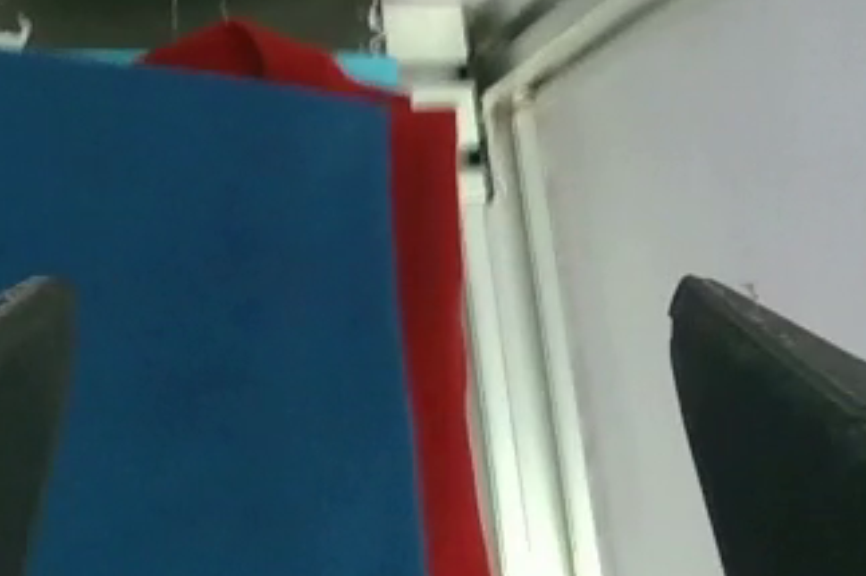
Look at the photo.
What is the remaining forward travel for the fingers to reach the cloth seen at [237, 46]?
124 millimeters.
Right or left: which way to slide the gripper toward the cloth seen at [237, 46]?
Left.
